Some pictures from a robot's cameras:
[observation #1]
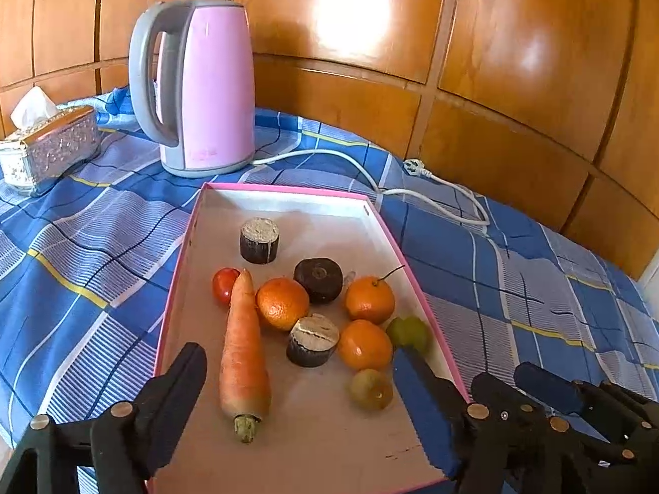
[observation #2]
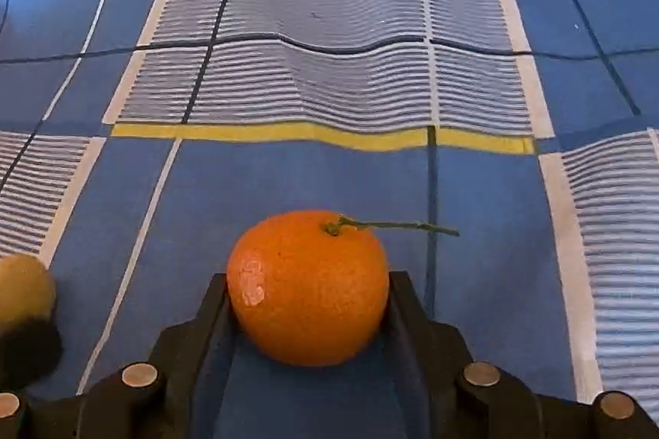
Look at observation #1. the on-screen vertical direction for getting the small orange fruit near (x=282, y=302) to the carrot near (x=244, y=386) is down
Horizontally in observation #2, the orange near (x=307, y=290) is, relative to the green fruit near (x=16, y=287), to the right.
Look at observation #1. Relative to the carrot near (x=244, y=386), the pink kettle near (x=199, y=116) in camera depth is farther.
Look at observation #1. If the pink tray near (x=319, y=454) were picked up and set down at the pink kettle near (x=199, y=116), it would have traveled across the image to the left.
